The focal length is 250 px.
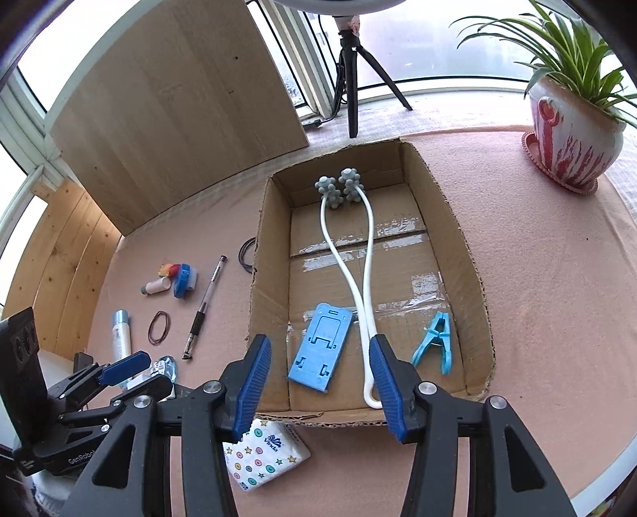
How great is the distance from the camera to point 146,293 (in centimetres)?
34.8

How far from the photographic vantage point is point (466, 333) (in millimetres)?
161

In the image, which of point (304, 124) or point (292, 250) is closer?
point (292, 250)

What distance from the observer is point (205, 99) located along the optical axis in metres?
0.331

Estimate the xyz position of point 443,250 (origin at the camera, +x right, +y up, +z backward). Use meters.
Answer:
(0.113, 0.009, -0.203)

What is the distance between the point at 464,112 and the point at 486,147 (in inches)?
5.17

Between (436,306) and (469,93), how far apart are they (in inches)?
20.34

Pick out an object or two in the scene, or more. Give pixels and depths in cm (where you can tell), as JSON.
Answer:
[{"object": "blue phone stand", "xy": [322, 347], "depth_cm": 20.5}, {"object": "potted plant", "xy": [574, 139]}, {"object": "tissue pack", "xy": [263, 455], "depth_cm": 15.3}, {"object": "light blue clip", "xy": [436, 342], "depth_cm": 17.7}, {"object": "cardboard box", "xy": [470, 255], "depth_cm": 15.3}, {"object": "white massager", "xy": [367, 255]}]

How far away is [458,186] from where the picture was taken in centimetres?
26.6

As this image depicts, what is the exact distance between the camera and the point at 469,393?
144 mm

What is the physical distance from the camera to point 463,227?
0.773 ft

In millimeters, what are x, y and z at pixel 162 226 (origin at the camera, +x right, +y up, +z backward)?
(-336, 76, -456)

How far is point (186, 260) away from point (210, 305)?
0.377ft

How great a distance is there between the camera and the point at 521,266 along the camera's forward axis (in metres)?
0.189

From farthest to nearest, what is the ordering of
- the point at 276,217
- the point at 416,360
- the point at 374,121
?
the point at 374,121, the point at 276,217, the point at 416,360

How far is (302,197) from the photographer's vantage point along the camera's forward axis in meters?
0.311

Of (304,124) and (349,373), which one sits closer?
(349,373)

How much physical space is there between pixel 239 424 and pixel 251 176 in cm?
42.3
